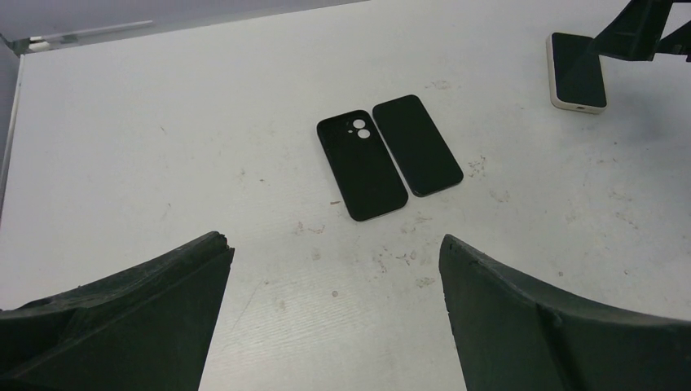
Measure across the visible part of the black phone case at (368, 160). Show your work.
True size: about 7.7 cm
Edge pixels: (334, 174), (388, 153)
Size in the image = sqrt((388 - 334)^2 + (174 - 153)^2) = 58 px
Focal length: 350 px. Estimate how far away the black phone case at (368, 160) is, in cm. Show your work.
Distance = focal length * true size / size in the image = 350 * 7.7 / 58 = 46.5 cm
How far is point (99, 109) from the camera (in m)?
0.490
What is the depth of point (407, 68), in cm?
53.2
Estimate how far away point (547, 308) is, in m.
0.072
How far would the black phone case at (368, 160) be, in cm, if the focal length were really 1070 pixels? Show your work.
Distance = focal length * true size / size in the image = 1070 * 7.7 / 58 = 142.1 cm
